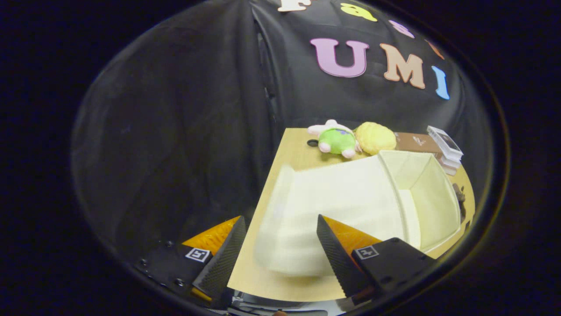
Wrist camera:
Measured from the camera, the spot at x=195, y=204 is 35.7 centimetres away.
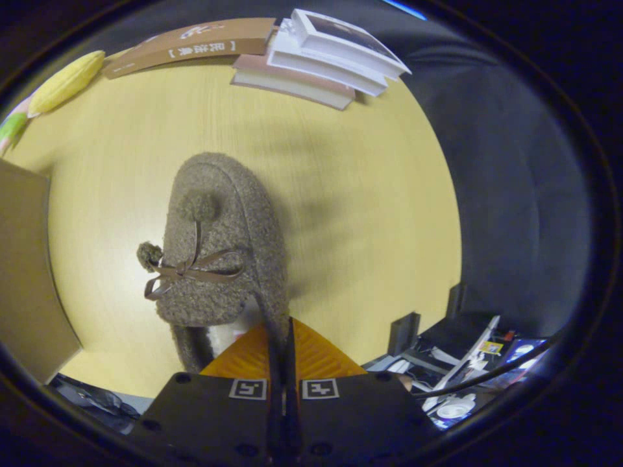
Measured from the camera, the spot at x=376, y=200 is 27.5 centimetres away.
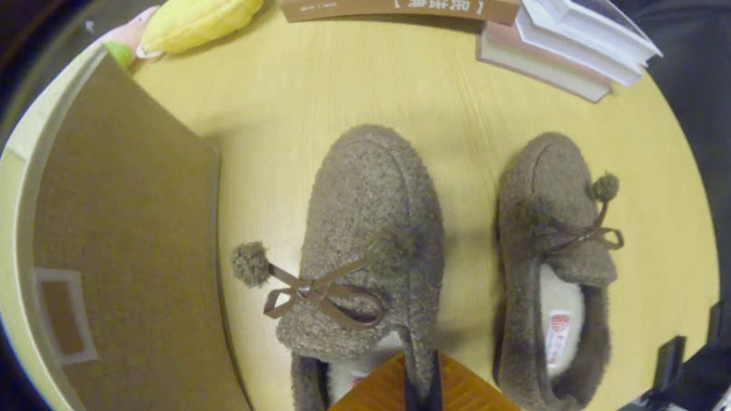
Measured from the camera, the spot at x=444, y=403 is 8.0 centimetres away.
